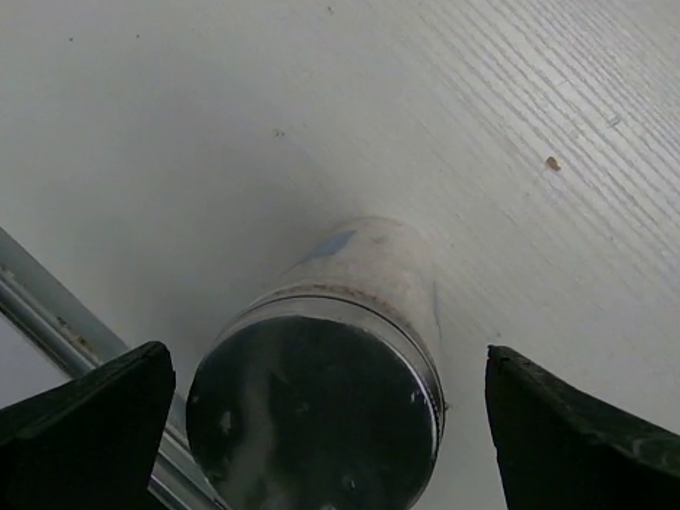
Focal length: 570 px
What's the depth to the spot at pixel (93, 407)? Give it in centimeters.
10.3 cm
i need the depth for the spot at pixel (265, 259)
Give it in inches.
10.7 in
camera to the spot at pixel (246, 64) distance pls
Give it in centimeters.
25.8 cm
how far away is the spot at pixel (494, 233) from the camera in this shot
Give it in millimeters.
254 mm
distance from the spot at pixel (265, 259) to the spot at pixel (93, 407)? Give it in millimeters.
171 mm
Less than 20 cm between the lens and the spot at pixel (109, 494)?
yes
